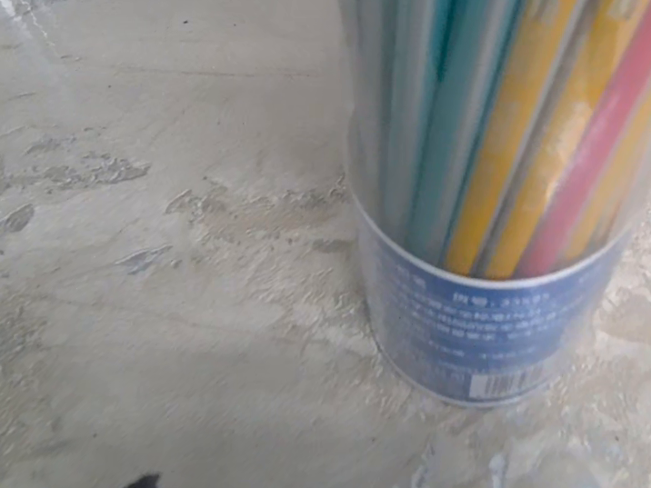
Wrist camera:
point-to-point distance pixel (151,45)–the pencil tube near (480,34) ... 8.4in.
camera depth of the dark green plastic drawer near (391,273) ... Not in the image.
pixel (282,52) depth (from camera) ... 9.8in.
